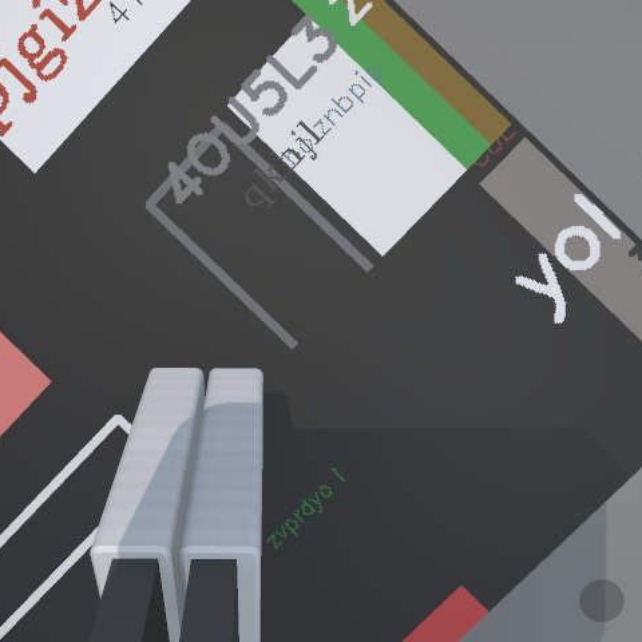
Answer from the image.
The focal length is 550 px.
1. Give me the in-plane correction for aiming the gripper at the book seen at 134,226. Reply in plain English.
17 millimeters left and 23 millimeters up, roughly.
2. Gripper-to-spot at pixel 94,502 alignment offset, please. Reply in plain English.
You'd go 26 millimeters left and 28 millimeters down.
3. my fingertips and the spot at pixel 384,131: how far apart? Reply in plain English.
Close to 64 millimeters.
